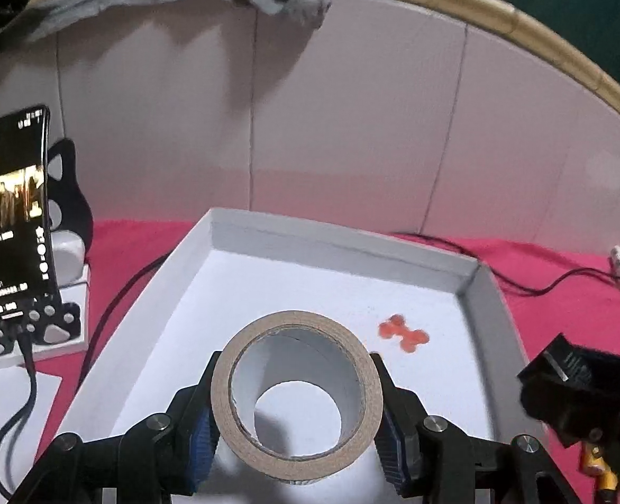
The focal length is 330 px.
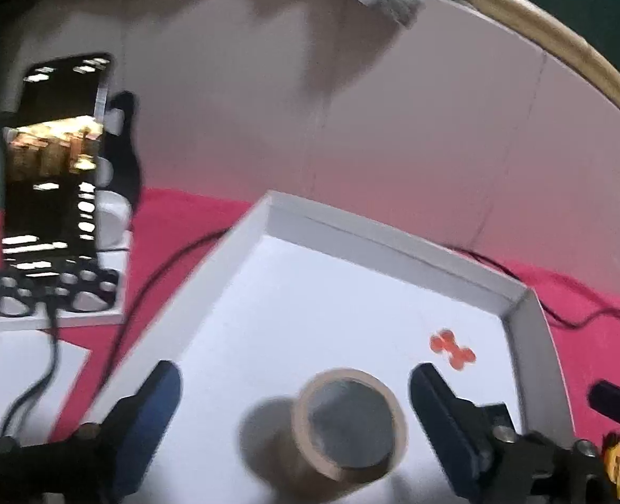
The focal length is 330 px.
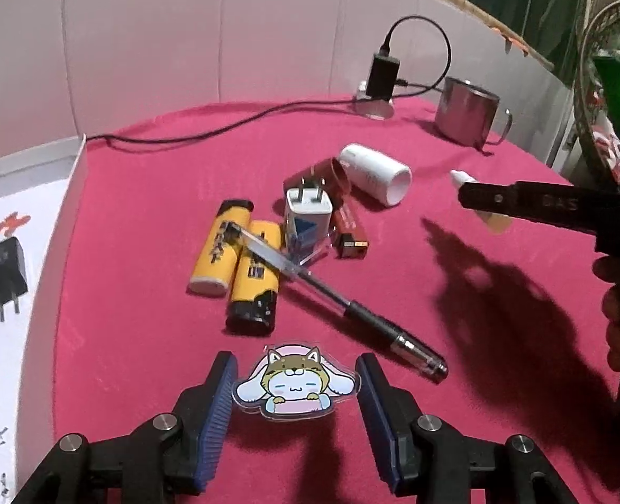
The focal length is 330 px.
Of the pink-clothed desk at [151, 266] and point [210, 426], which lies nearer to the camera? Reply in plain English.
Point [210, 426] is nearer the lens.
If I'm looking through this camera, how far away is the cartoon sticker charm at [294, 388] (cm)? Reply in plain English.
It's 10 centimeters away.
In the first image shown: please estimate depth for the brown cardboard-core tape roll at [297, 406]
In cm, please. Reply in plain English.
That's 18 centimeters.
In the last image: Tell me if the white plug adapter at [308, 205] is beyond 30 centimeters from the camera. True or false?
false
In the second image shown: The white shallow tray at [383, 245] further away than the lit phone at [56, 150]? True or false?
true
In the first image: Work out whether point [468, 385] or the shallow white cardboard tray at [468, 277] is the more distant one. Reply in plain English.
The shallow white cardboard tray at [468, 277] lies farther out.
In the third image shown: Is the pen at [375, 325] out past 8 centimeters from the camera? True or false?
true
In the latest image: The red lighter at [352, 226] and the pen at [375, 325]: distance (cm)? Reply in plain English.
Around 8 centimeters, point to point.
